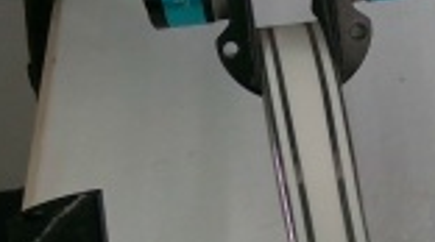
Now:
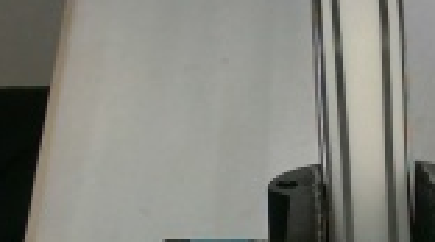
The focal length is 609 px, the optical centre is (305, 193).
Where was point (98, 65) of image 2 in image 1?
[71, 165]
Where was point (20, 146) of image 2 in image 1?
out of view
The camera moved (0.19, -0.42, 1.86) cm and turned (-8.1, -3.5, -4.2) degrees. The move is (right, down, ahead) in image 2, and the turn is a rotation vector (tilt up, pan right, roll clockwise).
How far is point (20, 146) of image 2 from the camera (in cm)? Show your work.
Same point in image 1: out of view, so can't triangulate
Depth ≈ 36.6 cm
